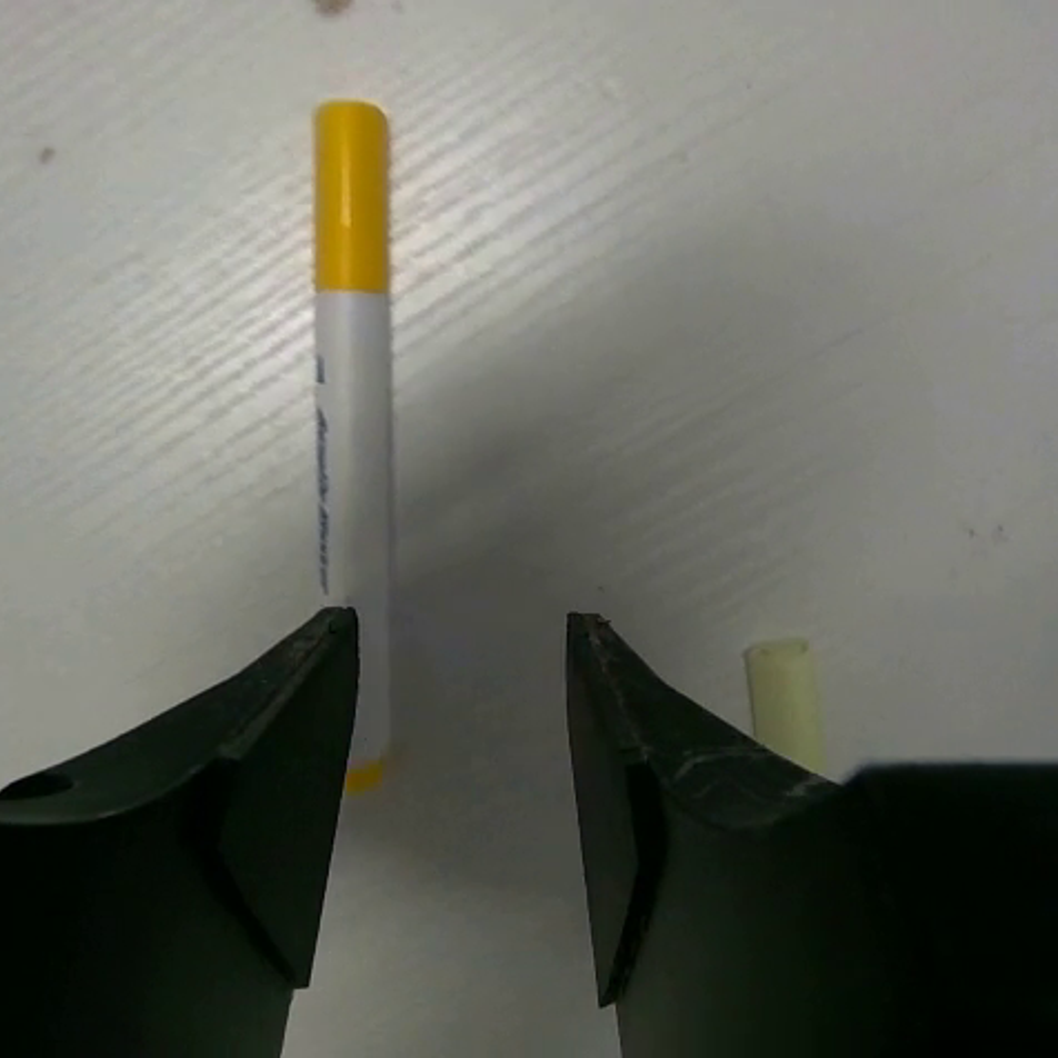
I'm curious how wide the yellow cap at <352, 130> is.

Just about 0.012 meters.

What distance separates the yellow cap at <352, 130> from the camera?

Somewhere near 0.148 meters.

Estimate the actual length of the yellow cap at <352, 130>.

My estimate is 0.031 meters.

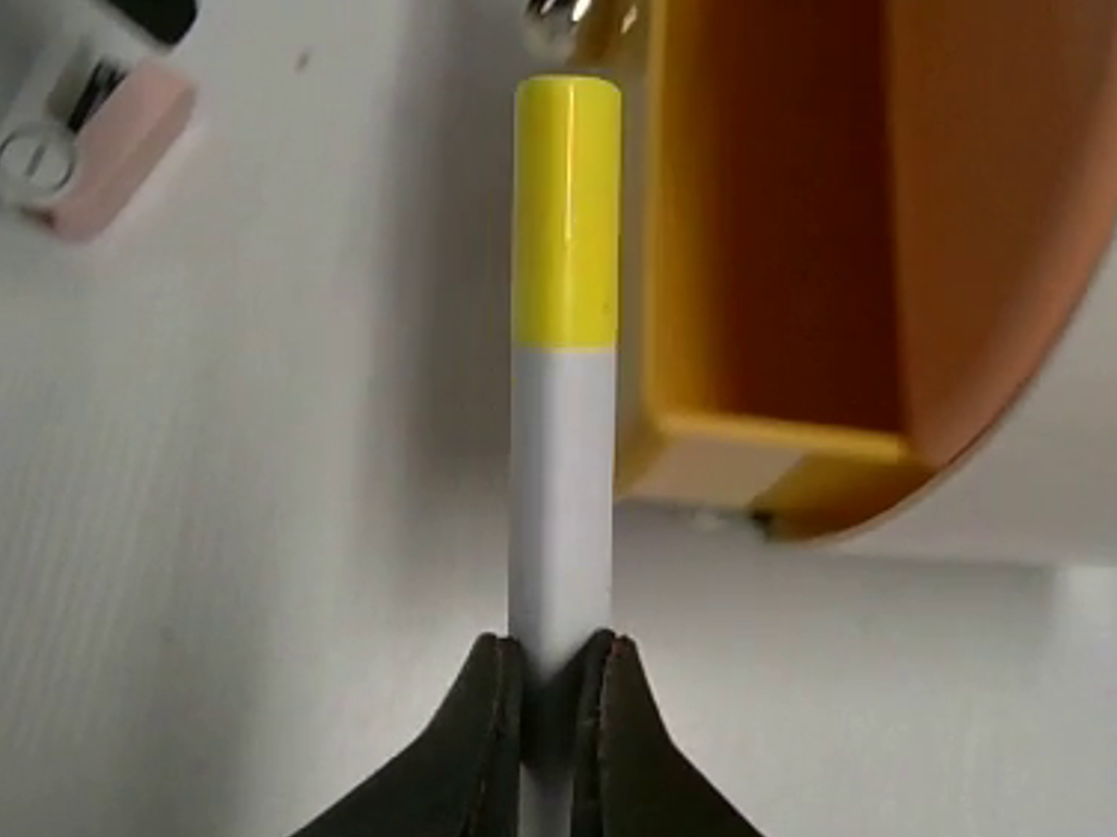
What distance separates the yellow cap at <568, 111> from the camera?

Somewhere near 0.129 meters.

